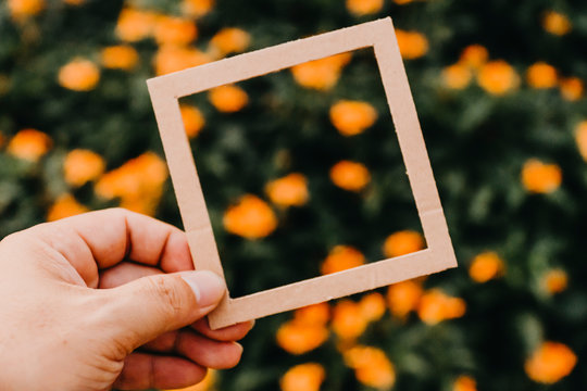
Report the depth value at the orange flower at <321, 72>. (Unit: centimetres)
Roughly 72.5 cm
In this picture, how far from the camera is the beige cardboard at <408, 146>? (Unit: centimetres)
Roughly 47.1 cm
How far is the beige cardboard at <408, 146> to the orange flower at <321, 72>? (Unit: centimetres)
Roughly 26.7 cm
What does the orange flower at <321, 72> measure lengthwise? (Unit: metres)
Roughly 0.051 m
